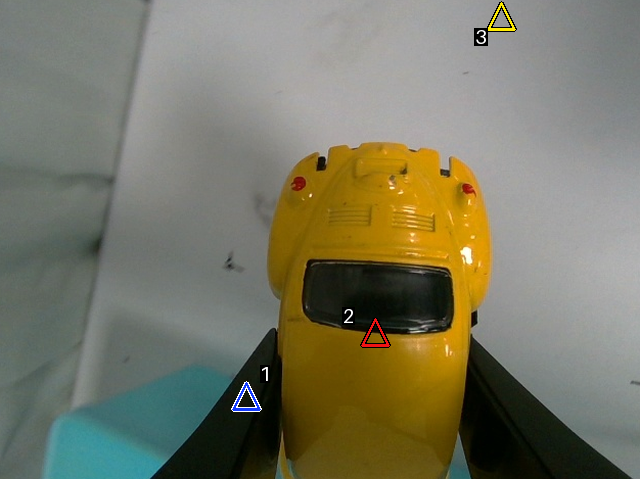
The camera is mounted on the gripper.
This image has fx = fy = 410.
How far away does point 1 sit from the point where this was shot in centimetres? 7.1
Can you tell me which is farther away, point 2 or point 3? point 3
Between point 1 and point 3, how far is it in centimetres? 26.7
